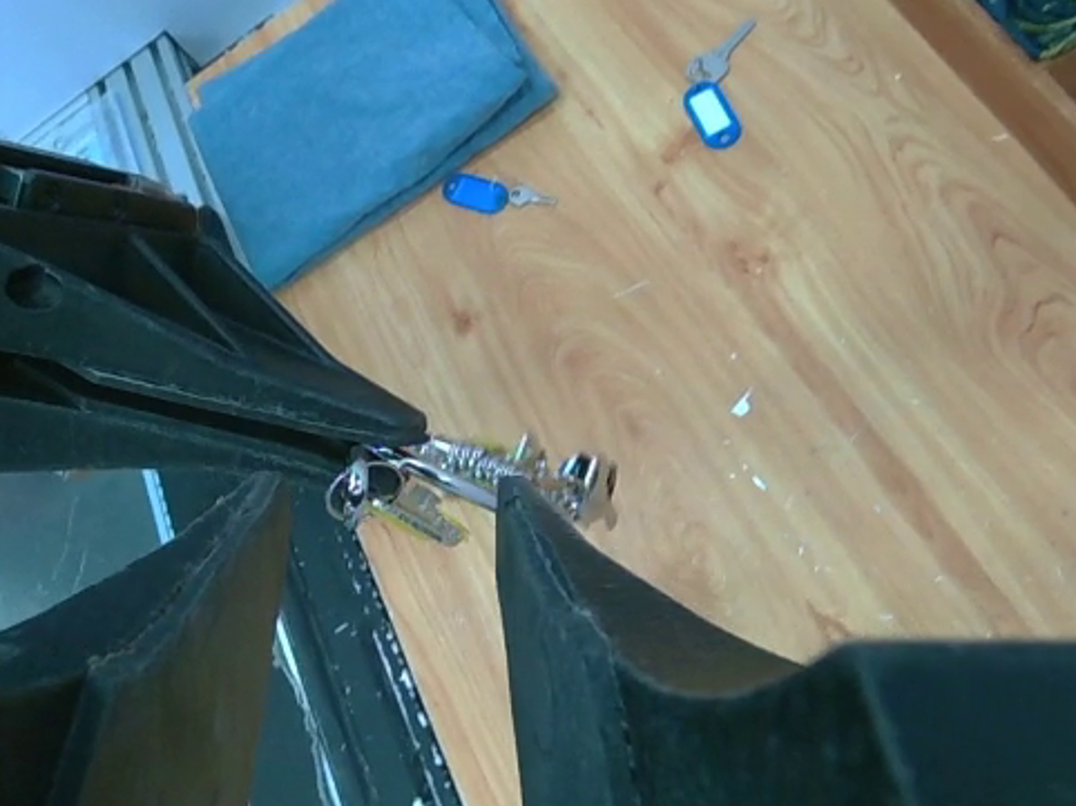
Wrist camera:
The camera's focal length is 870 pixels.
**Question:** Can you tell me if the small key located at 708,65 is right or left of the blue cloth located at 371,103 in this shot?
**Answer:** right

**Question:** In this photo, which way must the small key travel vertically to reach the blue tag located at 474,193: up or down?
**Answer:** down

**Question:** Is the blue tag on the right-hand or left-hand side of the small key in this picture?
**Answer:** left

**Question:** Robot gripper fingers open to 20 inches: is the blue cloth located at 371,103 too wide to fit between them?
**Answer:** nope

